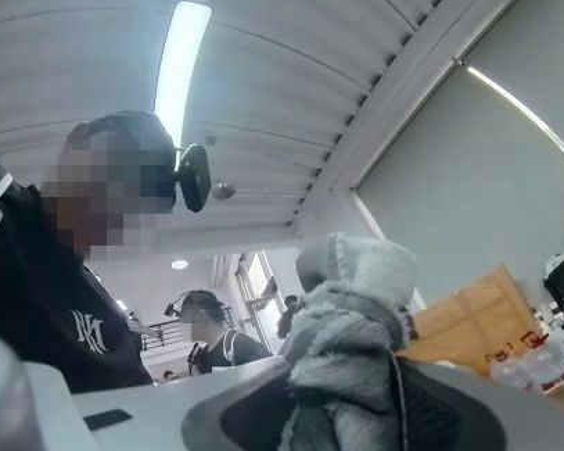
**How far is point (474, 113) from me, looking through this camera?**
1.12m.

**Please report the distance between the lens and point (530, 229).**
0.79m.

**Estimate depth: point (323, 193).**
2.30m.

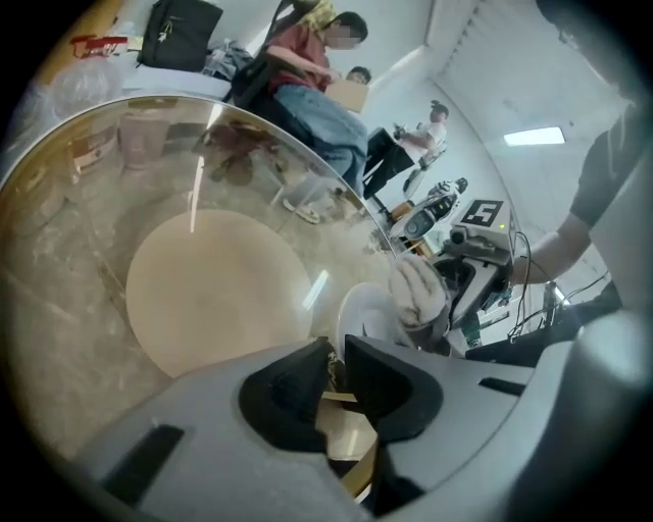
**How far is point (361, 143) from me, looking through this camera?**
0.66m.

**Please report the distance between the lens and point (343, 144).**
0.65m.

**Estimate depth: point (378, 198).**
3.16m.

